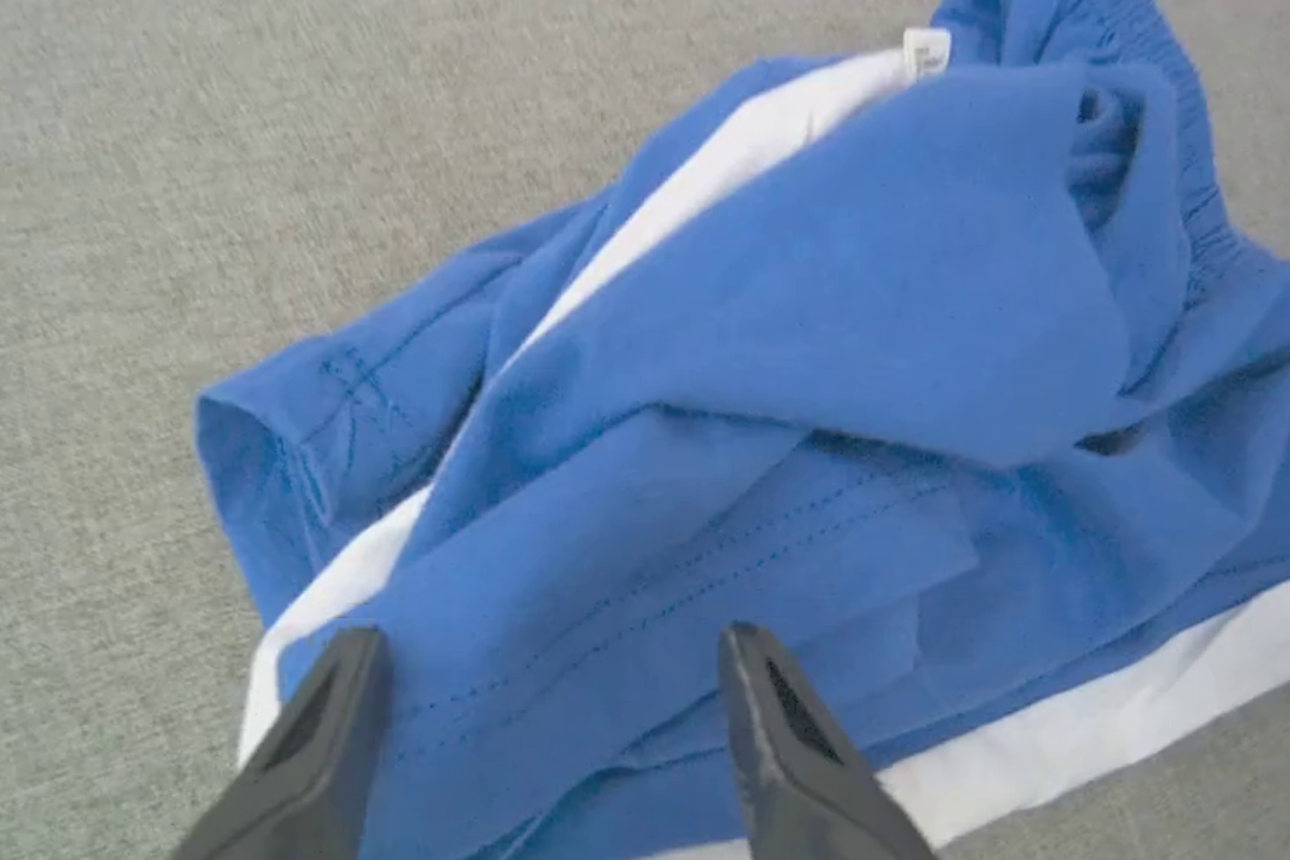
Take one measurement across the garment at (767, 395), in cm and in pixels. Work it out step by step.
True span ≈ 13.9 cm
Opposite edges: (634, 160), (1004, 812)
Span in pixels = √((1004 - 634)² + (812 - 160)²) = 750 px
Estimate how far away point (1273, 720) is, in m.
0.191
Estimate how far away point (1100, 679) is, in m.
0.168
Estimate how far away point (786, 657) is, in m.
0.095
